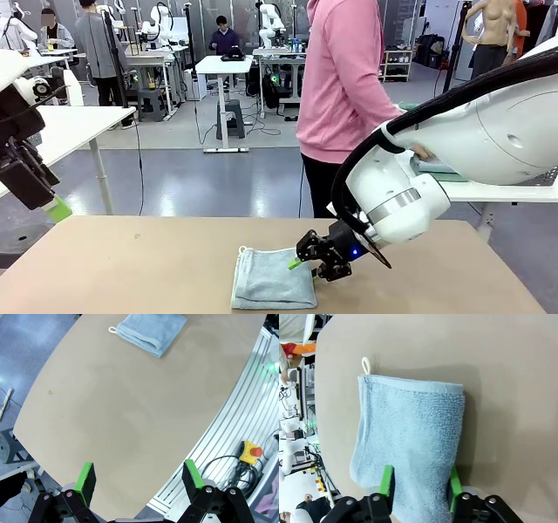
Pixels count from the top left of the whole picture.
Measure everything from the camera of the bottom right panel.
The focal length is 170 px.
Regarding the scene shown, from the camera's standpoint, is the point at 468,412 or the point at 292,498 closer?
the point at 468,412

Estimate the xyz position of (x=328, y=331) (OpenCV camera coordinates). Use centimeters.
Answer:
(-27.8, -27.1, 43.1)

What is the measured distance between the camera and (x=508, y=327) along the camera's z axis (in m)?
0.096

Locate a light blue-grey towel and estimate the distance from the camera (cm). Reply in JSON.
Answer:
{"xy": [410, 431], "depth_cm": 14.5}

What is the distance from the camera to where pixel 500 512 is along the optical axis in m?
0.078

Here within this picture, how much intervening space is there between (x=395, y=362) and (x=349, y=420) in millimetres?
195

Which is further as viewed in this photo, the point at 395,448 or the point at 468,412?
the point at 395,448

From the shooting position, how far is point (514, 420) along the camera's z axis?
0.343 feet

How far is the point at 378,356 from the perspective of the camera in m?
0.221

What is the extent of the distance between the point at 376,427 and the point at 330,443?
1.290 feet

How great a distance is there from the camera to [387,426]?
181mm

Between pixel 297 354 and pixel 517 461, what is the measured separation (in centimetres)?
358.2

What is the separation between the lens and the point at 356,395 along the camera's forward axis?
28.7 cm

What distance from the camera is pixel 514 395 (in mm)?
103

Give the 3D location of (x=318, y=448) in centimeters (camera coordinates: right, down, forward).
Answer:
(-96.8, 27.5, 144.5)

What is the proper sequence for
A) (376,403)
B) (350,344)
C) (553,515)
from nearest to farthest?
1. (553,515)
2. (376,403)
3. (350,344)

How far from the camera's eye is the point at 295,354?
246.9cm
